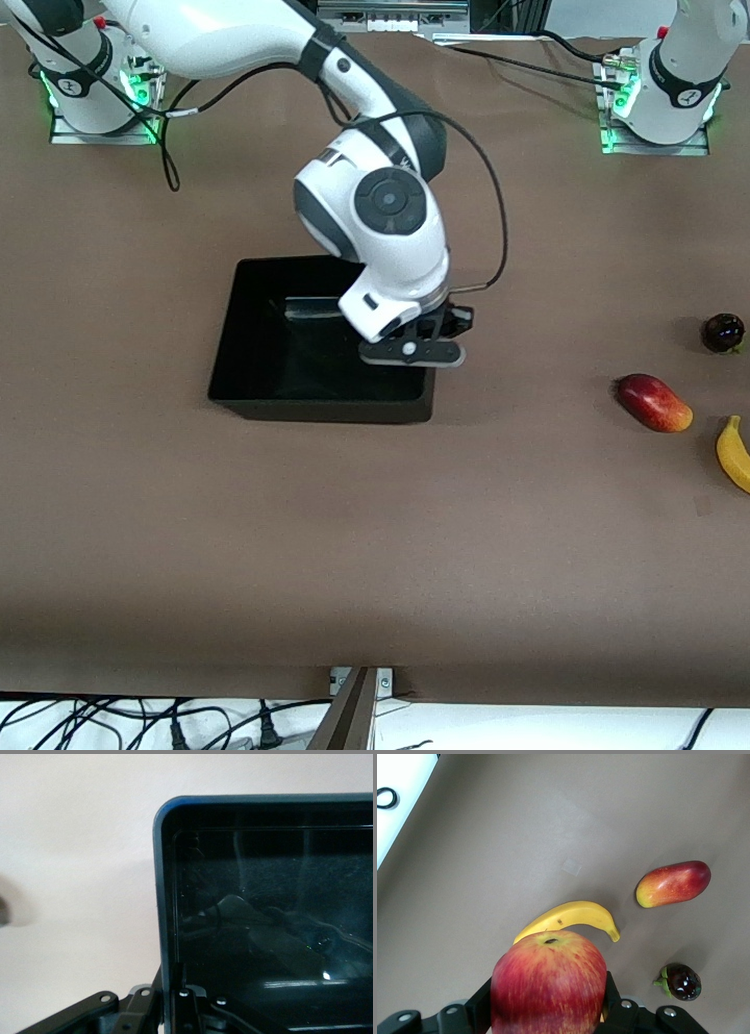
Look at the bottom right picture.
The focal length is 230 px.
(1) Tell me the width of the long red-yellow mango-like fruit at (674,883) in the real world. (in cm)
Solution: 6.2
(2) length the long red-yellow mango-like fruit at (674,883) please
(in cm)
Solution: 11.7
